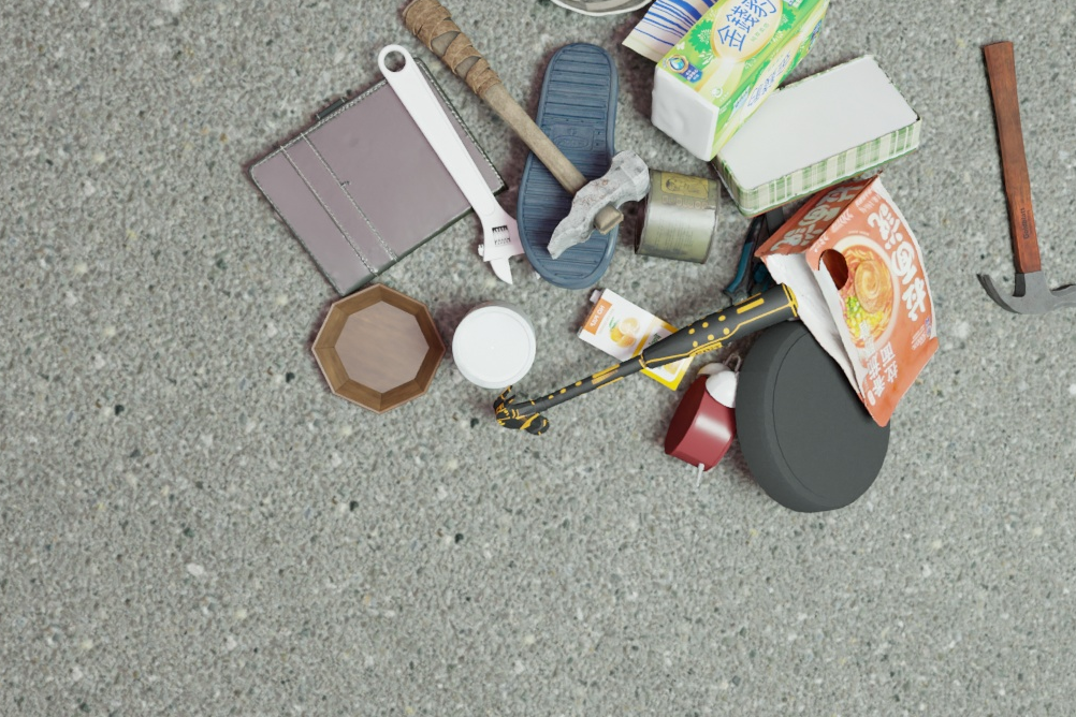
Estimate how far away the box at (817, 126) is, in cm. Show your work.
Endpoints: (718, 175), (907, 102)
Physical size ~ 21.0 cm
Size in the image = sqrt((907 - 718)**2 + (175 - 102)**2) = 203 px
Focal length ~ 990 px
Distance = focal length * physical size / size in the image = 990 * 21.0 / 203 = 102.4 cm
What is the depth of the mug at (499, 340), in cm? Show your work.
Endpoints: (494, 302), (494, 389)
Physical size ~ 8.8 cm
Size in the image = 389 - 302 = 87 px
Distance = focal length * physical size / size in the image = 990 * 8.8 / 87 = 100.1 cm
